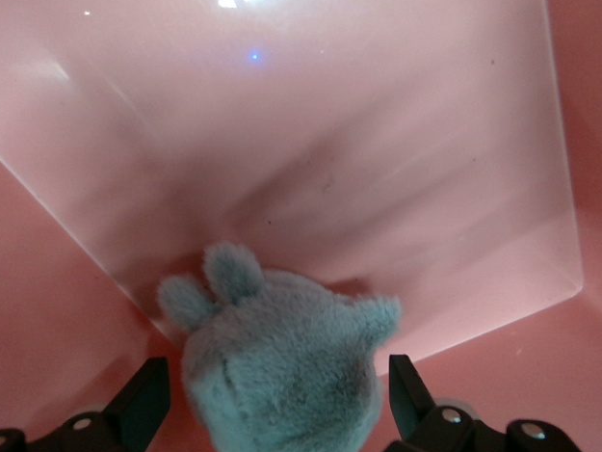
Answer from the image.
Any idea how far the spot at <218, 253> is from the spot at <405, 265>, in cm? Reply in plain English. Roughly 9.5 cm in a straight line.
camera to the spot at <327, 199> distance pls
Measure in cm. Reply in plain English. I'd say 16.9 cm.
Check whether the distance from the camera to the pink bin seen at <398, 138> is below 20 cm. yes
